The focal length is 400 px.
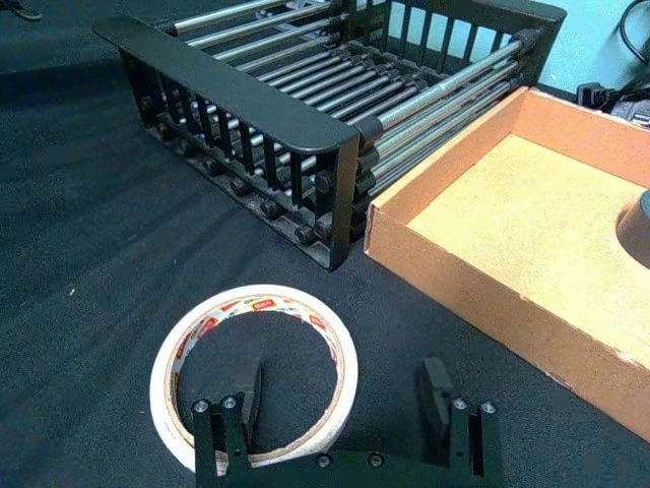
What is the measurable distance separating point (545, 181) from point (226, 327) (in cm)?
24.8

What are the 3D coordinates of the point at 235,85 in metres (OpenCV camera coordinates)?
(-0.047, -0.084, 0.203)

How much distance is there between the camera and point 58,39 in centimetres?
46.9

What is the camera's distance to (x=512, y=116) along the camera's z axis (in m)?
0.318

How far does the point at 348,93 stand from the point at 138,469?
31.7 cm

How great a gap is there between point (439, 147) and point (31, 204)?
0.899 feet

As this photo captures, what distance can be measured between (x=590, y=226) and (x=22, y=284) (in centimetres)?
34.8

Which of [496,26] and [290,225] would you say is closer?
[290,225]

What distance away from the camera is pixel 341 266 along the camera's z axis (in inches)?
9.29

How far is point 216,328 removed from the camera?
0.676ft

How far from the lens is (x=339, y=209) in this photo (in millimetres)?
200

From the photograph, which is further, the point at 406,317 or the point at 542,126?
the point at 542,126

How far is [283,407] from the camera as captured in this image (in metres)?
0.179

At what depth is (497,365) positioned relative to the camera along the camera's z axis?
194mm

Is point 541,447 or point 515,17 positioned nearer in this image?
point 541,447

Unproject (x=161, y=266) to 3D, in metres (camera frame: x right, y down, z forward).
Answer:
(-0.097, 0.010, 0.233)

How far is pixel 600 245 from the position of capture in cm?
24.9
